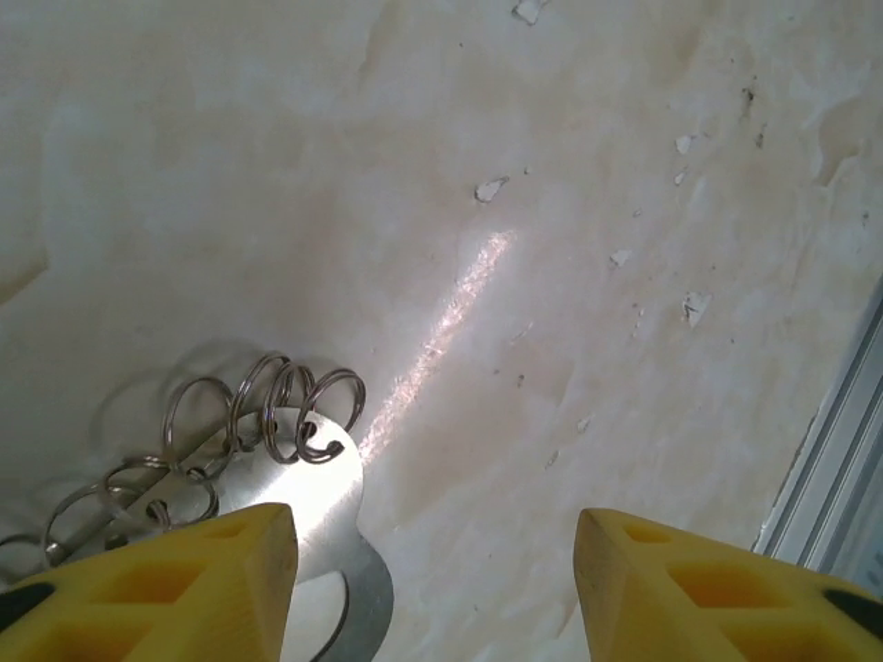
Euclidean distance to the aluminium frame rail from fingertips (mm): 251
